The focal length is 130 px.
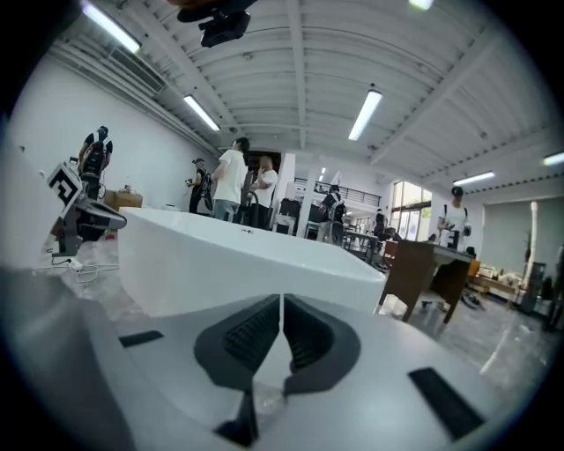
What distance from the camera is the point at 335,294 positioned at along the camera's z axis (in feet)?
0.96

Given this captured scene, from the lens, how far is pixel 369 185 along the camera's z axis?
468.8 cm

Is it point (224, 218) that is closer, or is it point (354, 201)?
point (224, 218)

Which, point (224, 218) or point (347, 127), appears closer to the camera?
point (224, 218)

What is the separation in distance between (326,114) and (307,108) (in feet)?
1.16

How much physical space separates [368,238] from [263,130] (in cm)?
363.7

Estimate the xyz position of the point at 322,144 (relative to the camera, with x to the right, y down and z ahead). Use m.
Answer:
(0.937, -2.098, 2.968)

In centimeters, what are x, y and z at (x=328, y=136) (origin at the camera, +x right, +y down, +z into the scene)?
(98.5, -207.3, 259.9)

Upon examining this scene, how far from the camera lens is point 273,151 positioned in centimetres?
353.3

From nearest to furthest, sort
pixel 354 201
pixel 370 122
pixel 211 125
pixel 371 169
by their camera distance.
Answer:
1. pixel 370 122
2. pixel 211 125
3. pixel 371 169
4. pixel 354 201

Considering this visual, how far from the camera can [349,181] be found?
4.81 m

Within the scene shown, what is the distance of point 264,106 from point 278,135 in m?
0.95

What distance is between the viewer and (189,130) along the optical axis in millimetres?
2389

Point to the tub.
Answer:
(228,255)

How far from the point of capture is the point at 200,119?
7.701 feet

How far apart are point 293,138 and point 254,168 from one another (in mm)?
1749

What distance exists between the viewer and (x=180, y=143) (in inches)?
105.63

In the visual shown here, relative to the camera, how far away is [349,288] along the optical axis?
0.29 meters
